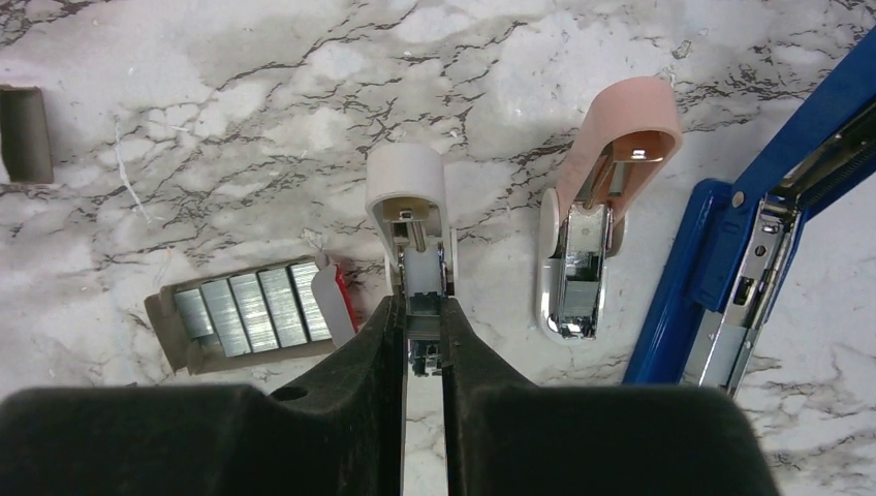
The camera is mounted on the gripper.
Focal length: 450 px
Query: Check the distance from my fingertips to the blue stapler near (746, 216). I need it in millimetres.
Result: 117
